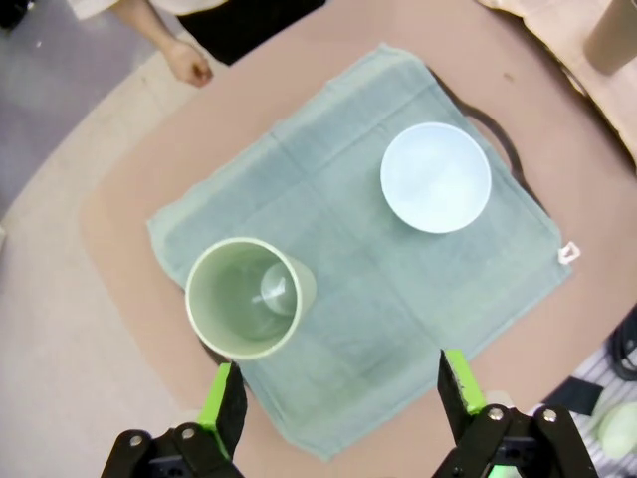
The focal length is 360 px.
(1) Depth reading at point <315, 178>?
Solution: Point <315, 178> appears at a camera distance of 404 mm.
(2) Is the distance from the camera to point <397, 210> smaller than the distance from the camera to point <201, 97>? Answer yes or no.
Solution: yes
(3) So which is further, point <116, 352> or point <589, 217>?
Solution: Comparing how far point <116, 352> and point <589, 217> are from the camera, the farther is point <116, 352>.
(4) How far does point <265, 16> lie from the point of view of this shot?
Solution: Looking through the camera, point <265, 16> is about 569 mm away.
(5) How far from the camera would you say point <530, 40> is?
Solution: From the lens, point <530, 40> is about 392 mm away.
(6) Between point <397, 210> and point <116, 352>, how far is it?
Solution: The Euclidean distance from point <116, 352> to point <397, 210> measures 1436 mm.
